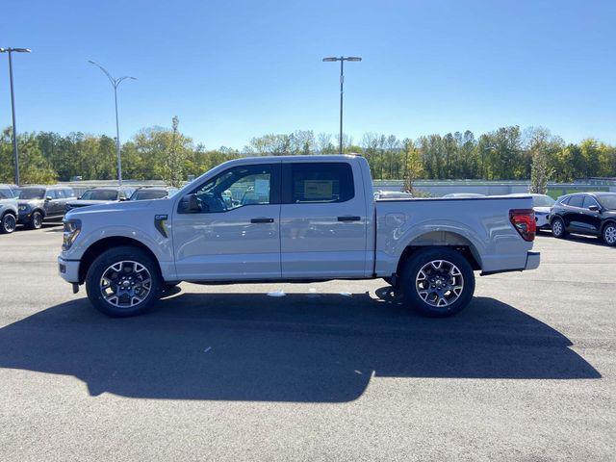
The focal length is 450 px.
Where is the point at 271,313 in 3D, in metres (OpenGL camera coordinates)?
(-0.49, -1.12, -6.18)

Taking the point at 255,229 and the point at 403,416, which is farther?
the point at 255,229

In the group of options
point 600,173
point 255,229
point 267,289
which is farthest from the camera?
point 600,173

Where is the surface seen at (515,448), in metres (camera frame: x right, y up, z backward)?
(1.38, -1.45, -3.03)

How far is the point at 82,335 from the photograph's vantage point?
531 centimetres

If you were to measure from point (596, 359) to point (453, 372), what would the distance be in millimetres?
1569

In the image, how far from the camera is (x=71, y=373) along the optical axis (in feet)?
13.9

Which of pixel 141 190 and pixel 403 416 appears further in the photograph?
pixel 141 190

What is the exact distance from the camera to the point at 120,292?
19.5 feet

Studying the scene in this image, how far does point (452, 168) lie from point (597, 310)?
74.5m

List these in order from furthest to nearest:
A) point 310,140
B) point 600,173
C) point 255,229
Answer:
1. point 600,173
2. point 310,140
3. point 255,229

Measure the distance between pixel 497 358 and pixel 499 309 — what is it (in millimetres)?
1995

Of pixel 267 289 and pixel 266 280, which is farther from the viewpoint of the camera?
pixel 267 289

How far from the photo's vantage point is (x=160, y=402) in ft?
12.0

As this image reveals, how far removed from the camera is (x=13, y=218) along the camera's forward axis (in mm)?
17875

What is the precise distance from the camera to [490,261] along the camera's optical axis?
19.5ft

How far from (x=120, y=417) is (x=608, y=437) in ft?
11.6

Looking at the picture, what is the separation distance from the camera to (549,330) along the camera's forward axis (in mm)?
5469

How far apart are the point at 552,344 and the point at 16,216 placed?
19.5 m

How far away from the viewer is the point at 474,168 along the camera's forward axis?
76.1 m

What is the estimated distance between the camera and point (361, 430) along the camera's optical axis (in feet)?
10.7

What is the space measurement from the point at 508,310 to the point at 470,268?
1.07 meters

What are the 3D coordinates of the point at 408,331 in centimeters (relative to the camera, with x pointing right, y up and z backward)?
(120, -120, -541)
